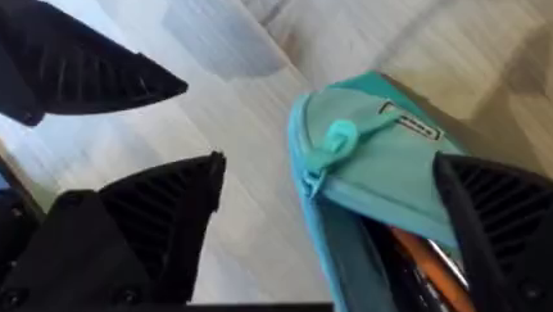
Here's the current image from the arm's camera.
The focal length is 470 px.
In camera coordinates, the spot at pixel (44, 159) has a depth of 44.3 cm.
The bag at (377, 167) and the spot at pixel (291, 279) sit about 16.2 cm from each other.
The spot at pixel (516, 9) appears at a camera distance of 23.5 cm.
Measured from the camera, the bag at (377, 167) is 21.7 cm away.
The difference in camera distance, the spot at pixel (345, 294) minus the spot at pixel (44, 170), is -22.6 cm.
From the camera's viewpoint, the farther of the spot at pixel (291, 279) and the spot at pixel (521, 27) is the spot at pixel (291, 279).
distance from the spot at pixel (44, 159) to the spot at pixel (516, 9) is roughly 40.0 cm
